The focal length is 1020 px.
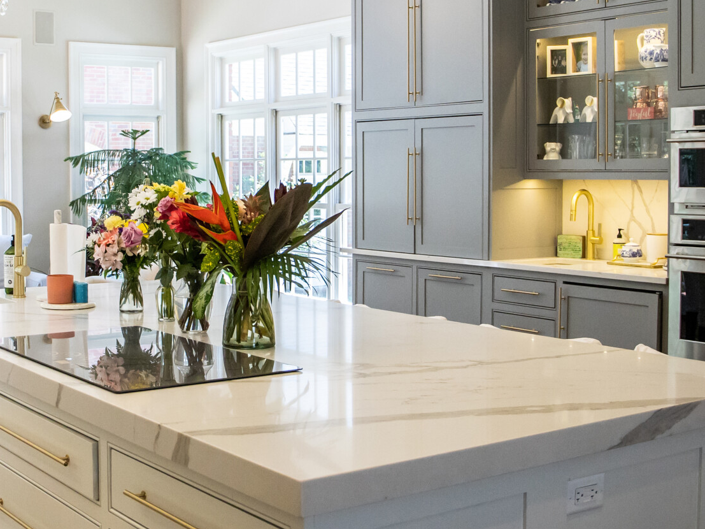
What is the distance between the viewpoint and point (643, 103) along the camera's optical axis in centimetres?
473

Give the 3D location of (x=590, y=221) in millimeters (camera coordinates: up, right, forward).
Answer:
(221, 1181, 5298)

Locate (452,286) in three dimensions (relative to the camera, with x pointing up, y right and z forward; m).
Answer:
(-0.11, 0.50, 5.30)

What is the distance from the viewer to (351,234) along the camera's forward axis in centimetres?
645

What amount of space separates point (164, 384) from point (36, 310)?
54.5 inches

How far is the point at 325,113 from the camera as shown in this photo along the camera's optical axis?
22.6 ft

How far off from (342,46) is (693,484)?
4960mm

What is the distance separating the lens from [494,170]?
16.7 ft

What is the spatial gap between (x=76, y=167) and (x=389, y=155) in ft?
10.3

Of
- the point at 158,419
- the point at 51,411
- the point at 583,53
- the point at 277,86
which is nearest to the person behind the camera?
the point at 158,419

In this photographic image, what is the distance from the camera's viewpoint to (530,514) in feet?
6.02

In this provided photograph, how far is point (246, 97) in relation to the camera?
7658 mm

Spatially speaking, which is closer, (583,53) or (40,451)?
(40,451)

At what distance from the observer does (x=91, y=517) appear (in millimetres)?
2129

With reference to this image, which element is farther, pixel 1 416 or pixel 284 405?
pixel 1 416

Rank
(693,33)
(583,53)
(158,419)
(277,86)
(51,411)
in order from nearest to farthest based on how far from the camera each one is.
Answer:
(158,419), (51,411), (693,33), (583,53), (277,86)

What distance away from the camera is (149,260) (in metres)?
2.79

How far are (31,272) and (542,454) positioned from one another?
5.67 m

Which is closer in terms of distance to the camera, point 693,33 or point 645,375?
point 645,375

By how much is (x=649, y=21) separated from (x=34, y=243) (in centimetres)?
498

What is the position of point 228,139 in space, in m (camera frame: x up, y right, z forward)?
(0.98, -0.97, 7.91)

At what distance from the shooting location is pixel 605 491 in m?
1.98

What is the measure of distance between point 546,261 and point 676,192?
1.09 m
